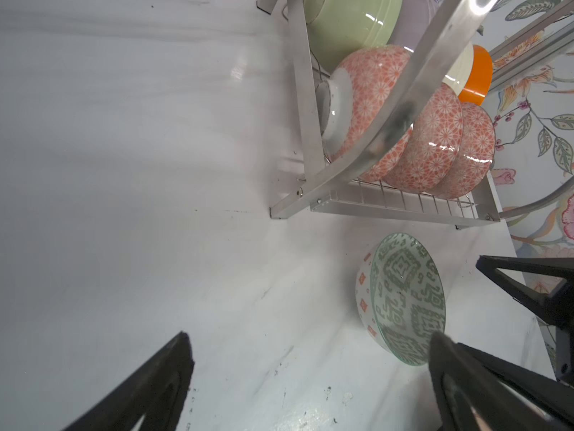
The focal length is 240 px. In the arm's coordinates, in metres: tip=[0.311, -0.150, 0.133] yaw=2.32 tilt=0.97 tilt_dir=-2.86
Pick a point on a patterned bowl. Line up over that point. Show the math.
Patterned bowl: at (401, 307)
Going straight down, the gripper lands at: (220, 328)
Gap right in the picture ~ 0.205 m
Gap up in the picture ~ 0.013 m
Picture right, in the arm's axes = (cos(yaw), sin(yaw)) = (cos(2.32), sin(2.32)) = (-0.681, 0.732)
Picture up, in the arm's axes = (-sin(yaw), cos(yaw)) = (-0.732, -0.681)
Move = gap right * picture right + gap up * picture up = 0.205 * (-0.681, 0.732) + 0.013 * (-0.732, -0.681) = (-0.149, 0.141) m
Target = tip + move = (0.311, -0.150) + (-0.149, 0.141) = (0.162, -0.009) m
Distance to move = sqrt((-0.149)**2 + 0.141**2) = 0.205 m
Lined up before the move (within 0.02 m)? 0.205 >= 0.02, so no
